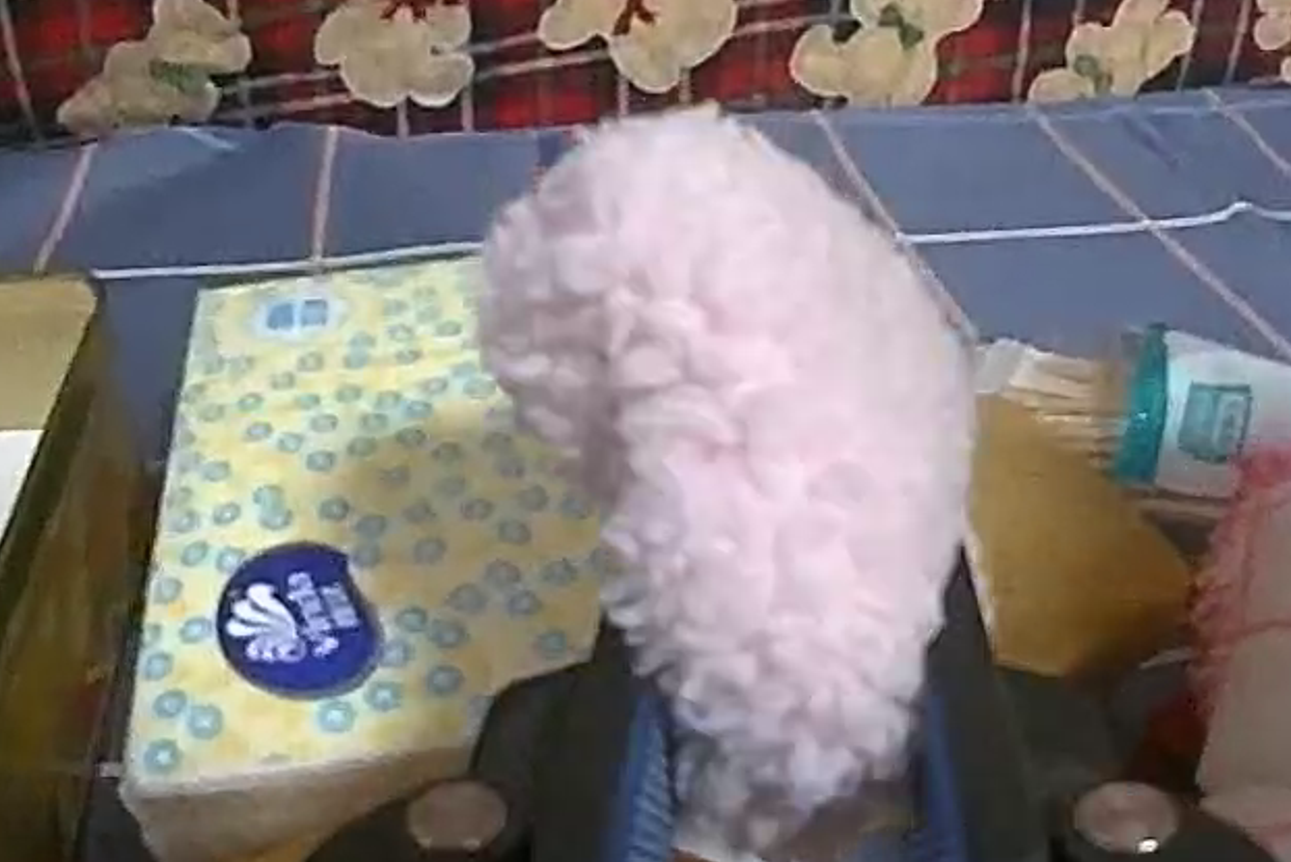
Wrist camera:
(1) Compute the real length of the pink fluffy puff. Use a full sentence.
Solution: The physical length of the pink fluffy puff comes to roughly 5.9 cm.
